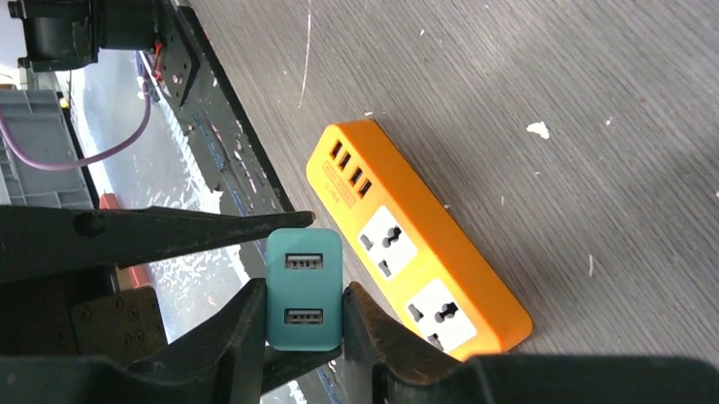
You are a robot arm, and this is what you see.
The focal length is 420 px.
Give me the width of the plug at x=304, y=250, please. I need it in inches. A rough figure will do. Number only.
1

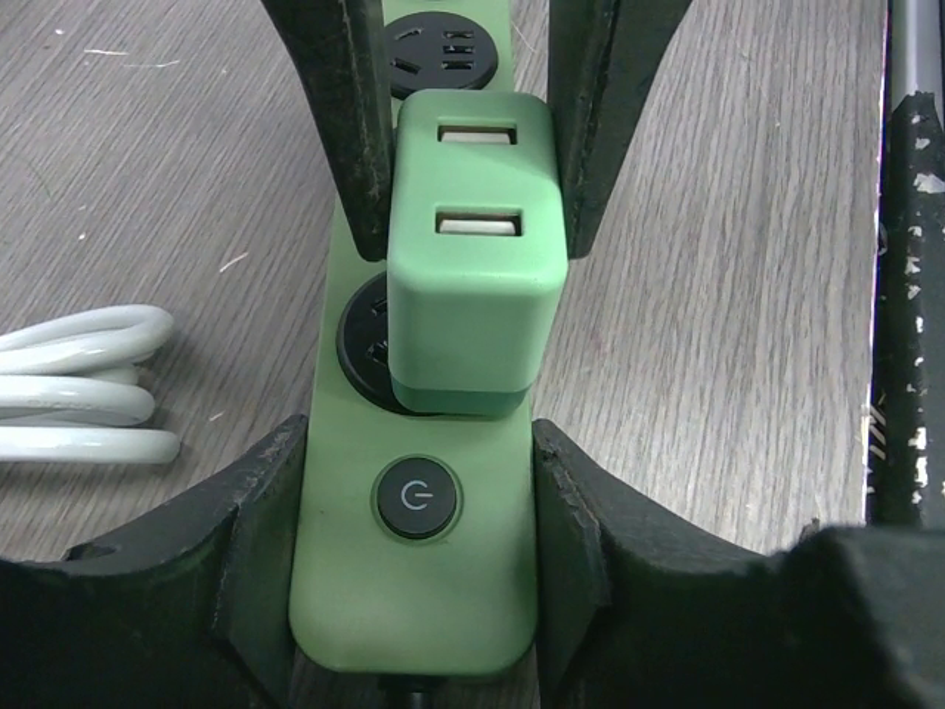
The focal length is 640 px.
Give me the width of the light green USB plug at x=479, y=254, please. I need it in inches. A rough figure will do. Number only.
1

